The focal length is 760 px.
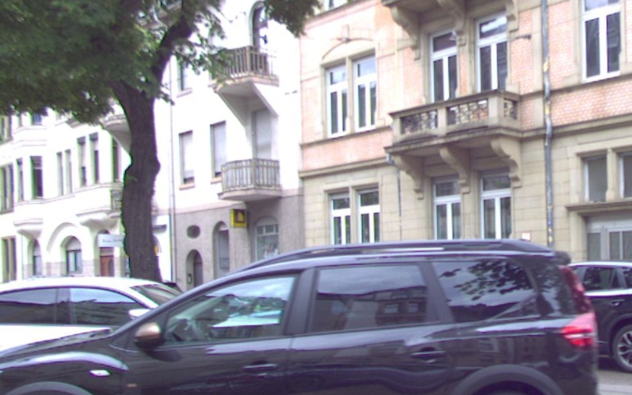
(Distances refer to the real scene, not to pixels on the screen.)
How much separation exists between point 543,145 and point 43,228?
2932 centimetres

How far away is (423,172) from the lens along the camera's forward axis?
19.7 metres

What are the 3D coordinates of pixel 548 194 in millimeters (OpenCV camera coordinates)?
(5230, -115, 16600)

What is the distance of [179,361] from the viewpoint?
4931 millimetres

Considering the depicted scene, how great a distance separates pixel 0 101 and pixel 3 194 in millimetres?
33224

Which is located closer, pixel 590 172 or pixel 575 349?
pixel 575 349

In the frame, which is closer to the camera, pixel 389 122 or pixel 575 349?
pixel 575 349

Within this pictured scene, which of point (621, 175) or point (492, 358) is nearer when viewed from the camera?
point (492, 358)

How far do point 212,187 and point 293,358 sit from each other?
23600 millimetres

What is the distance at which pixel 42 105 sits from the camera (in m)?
12.1

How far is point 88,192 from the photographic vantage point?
3444cm

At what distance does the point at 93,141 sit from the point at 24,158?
743cm

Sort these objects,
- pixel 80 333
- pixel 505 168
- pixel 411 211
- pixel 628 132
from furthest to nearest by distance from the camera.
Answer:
pixel 411 211
pixel 505 168
pixel 628 132
pixel 80 333

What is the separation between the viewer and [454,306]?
192 inches

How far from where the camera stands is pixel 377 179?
2143 cm

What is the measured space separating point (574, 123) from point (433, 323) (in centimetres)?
1249

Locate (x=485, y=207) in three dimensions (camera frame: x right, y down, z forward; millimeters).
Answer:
(4189, 213, 18492)

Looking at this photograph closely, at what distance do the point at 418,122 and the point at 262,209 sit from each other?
24.3 ft

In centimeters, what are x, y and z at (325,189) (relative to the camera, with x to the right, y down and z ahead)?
(34, -25, 2317)

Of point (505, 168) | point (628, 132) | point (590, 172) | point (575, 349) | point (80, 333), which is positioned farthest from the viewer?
point (505, 168)

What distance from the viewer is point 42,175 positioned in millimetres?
40238

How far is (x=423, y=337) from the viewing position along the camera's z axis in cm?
478

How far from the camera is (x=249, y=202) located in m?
25.8
